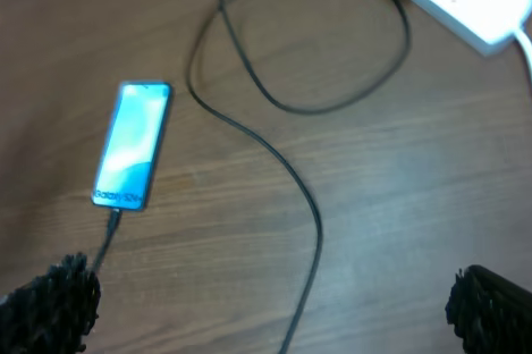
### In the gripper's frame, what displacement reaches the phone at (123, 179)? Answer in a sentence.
The hand-frame displacement from the fingertips to the phone at (123, 179) is 7.5 inches to the left, 5.6 inches down and 12.0 inches forward.

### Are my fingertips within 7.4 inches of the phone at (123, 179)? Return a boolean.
false

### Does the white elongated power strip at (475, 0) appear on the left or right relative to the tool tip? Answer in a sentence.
To grasp the white elongated power strip at (475, 0), the jaws have to slide right.

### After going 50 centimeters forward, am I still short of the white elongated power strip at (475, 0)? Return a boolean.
false

